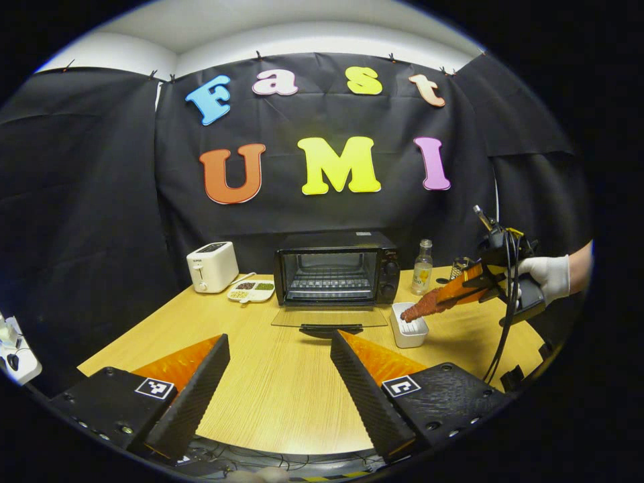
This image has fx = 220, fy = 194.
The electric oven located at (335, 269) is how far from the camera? 0.725 metres
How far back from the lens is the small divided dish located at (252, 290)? 0.649 metres
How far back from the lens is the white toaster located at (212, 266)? 0.611 metres
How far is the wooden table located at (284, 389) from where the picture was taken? 0.274 metres
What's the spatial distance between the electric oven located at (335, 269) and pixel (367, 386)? 0.650 metres
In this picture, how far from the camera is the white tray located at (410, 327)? 0.406 metres
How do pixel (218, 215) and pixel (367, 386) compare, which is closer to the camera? pixel (367, 386)
